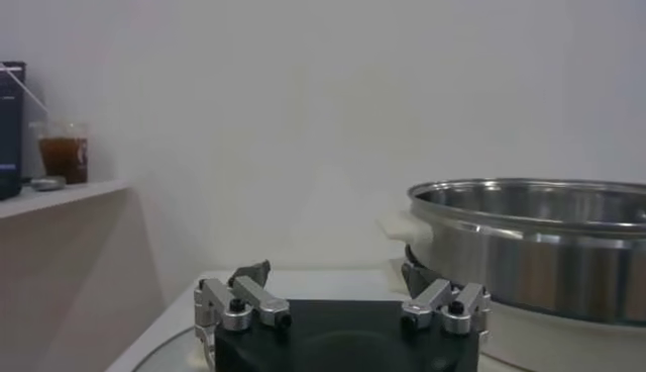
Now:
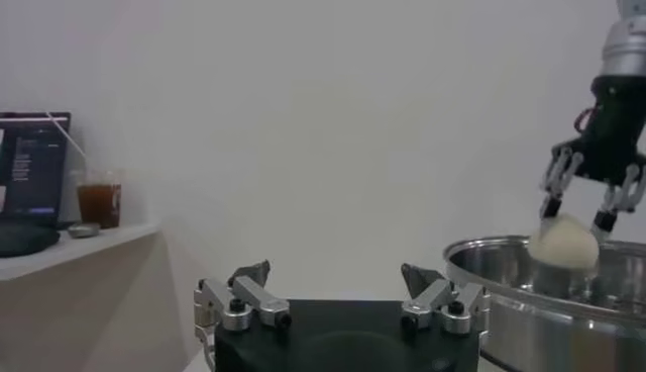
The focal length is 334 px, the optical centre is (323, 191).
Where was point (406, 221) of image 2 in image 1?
[380, 174]
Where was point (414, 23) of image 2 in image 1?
out of view
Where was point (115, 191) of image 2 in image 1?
[80, 145]
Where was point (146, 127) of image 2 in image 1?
[111, 79]
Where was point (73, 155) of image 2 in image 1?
[31, 107]
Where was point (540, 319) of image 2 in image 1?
[494, 238]
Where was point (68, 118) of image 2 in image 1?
[22, 68]
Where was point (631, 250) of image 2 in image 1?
[583, 186]
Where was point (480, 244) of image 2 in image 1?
[445, 186]
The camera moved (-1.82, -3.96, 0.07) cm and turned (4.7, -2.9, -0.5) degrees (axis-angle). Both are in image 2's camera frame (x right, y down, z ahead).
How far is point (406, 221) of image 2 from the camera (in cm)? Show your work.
Match in image 1: (380, 174)
Lens distortion: small
Corrected for the turn = (380, 174) rotated by (-4.7, 2.9, 0.5) degrees = (398, 202)
Parallax in y = 202 - 221 = -19 px
Pixels from centre = 202 - 191 = 11 px
Depth = (focal length * move down - pixels from centre * move ahead) / parallax = (334 * (-3.96) - 11 * 0.07) / (-19) = (-1322.64 - 0.77) / (-19) = -1323.41 / (-19) = 69.7 cm
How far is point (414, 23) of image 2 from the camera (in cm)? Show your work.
Match in image 1: out of view, so can't triangulate
Estimated depth: about 65.2 cm
